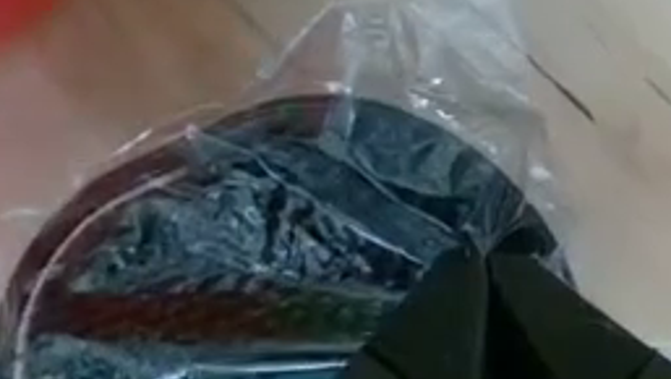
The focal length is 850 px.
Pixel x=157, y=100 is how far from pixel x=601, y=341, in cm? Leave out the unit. 10.3
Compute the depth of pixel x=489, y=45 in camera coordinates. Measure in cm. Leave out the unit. 14.9
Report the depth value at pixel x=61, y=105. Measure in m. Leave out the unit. 0.160
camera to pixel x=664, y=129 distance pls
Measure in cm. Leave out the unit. 14.8
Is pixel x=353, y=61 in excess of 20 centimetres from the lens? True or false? False.
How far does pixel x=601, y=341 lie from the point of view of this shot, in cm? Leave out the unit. 7.7
